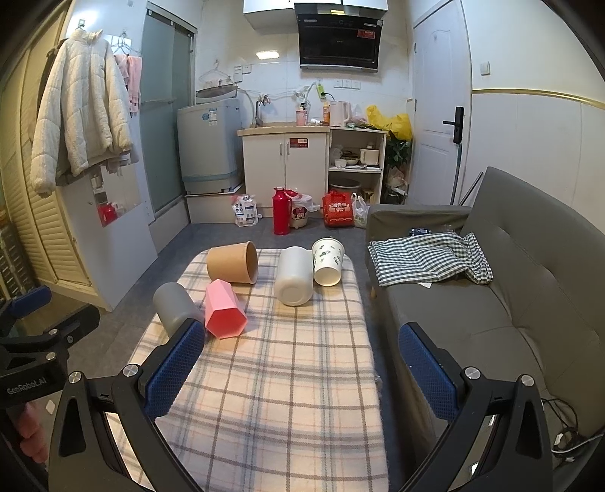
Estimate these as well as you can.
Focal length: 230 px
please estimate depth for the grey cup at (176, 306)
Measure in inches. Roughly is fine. 13 inches
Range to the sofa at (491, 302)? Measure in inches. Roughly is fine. 26 inches
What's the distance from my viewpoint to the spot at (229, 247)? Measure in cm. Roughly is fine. 45 centimeters
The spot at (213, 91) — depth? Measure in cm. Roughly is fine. 170 centimeters
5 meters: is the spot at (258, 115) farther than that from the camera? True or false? false
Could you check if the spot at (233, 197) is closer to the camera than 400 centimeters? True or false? true
